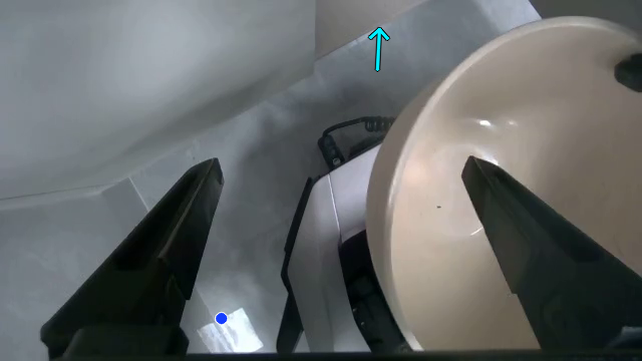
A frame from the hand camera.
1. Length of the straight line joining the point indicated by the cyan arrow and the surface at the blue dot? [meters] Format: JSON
{"value_m": 0.735}
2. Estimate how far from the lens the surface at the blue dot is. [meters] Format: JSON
{"value_m": 0.742}
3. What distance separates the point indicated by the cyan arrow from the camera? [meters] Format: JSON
{"value_m": 0.715}
